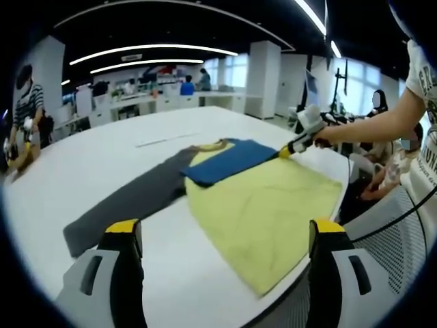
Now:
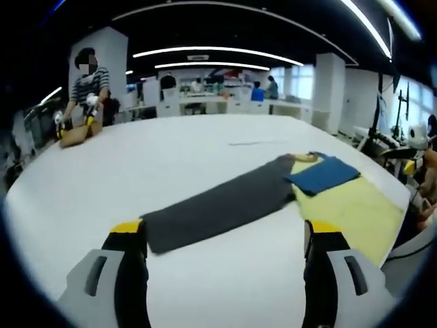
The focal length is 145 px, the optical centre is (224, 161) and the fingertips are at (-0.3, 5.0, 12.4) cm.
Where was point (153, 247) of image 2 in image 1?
[71, 252]
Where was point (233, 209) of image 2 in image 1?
[125, 211]
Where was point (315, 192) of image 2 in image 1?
[212, 182]
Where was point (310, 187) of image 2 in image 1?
[206, 177]
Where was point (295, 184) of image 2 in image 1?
[189, 177]
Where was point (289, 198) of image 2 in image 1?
[178, 193]
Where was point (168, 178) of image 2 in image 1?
[84, 189]
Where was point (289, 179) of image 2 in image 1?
[183, 173]
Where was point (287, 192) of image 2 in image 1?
[176, 187]
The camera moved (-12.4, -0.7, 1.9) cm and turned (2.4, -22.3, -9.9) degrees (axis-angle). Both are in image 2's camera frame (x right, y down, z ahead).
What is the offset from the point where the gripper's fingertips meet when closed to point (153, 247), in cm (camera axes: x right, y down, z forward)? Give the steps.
Match in image 1: (71, 252)
Lens distortion: too large to triangulate
Depth by eye: about 17.3 cm
Right of the camera: about -10.8 cm
Down from the camera: about 13.1 cm
Offset = (right, down, depth) - fingertips = (-10.8, 13.1, 17.3) - (-0.3, 5.0, 12.4) = (-10.5, 8.1, 4.9) cm
Would closing now pinch that exact spot? no
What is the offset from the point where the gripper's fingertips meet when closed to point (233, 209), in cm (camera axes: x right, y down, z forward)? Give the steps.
Match in image 1: (125, 211)
Lens distortion: too large to triangulate
Depth by eye: about 25.5 cm
Right of the camera: about 1.7 cm
Down from the camera: about 8.8 cm
Offset = (right, down, depth) - fingertips = (1.7, 8.8, 25.5) - (-0.3, 5.0, 12.4) = (2.0, 3.8, 13.1) cm
Would closing now pinch that exact spot? no
